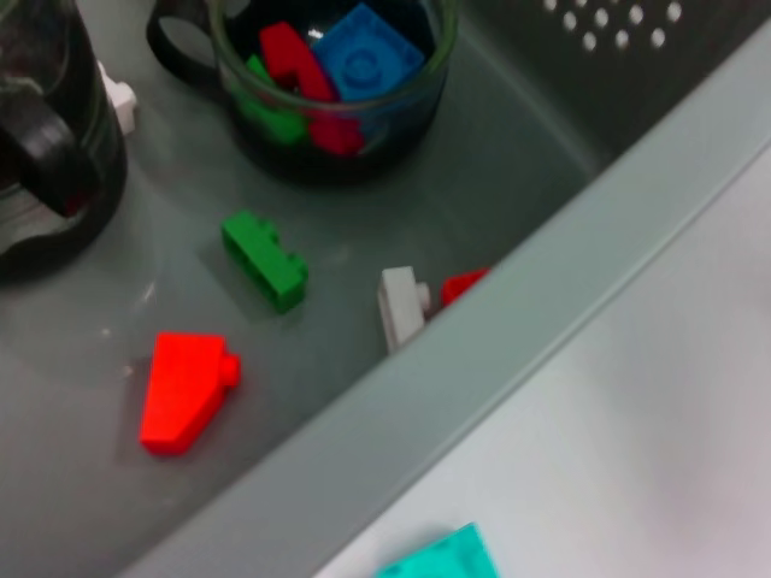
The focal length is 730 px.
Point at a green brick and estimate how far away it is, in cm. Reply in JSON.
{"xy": [265, 258], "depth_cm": 21.3}
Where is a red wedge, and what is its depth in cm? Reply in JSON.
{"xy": [184, 390], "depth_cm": 19.4}
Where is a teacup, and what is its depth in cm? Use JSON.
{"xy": [329, 86], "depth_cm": 22.5}
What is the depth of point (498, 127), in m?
0.26
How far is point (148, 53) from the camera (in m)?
0.26
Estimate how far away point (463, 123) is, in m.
0.26
